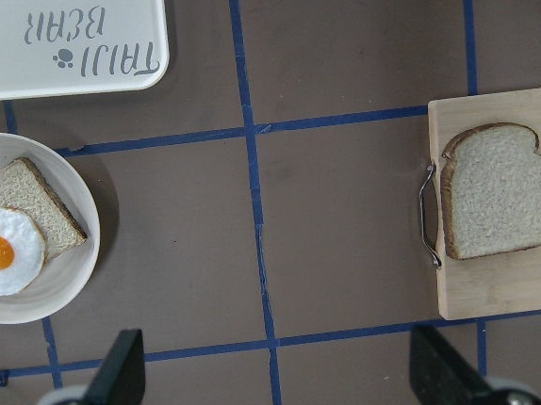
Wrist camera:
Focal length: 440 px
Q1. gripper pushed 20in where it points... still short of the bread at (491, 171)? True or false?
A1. false

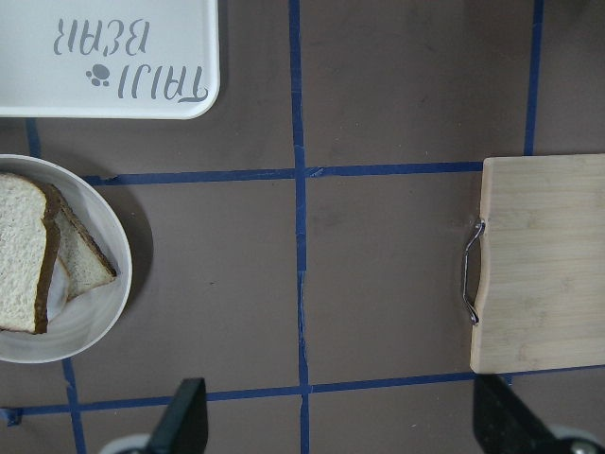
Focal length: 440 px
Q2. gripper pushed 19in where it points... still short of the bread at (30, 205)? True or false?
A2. false

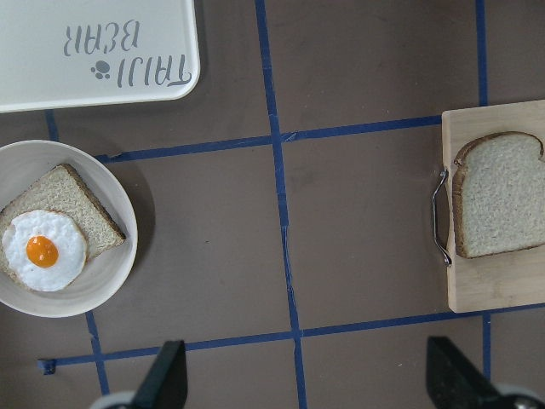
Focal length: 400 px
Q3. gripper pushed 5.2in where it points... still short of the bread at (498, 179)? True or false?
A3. true

